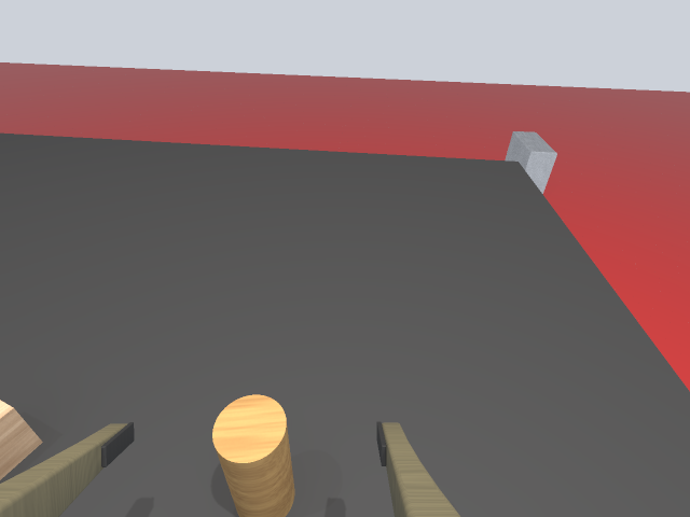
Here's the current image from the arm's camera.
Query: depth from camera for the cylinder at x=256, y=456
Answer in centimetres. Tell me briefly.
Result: The range from the camera to the cylinder at x=256, y=456 is 13.5 centimetres.
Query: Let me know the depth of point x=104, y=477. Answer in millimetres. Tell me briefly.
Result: Looking through the camera, point x=104, y=477 is about 184 millimetres away.
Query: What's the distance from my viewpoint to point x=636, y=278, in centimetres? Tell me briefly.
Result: From the lens, point x=636, y=278 is about 136.5 centimetres away.
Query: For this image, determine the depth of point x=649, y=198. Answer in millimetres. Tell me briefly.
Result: Point x=649, y=198 lies at roughly 1896 millimetres from the camera.
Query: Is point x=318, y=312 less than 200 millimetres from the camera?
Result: no
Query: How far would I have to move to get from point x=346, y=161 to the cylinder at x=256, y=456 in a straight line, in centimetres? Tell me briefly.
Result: Going straight from point x=346, y=161 to the cylinder at x=256, y=456 covers 43.7 centimetres.
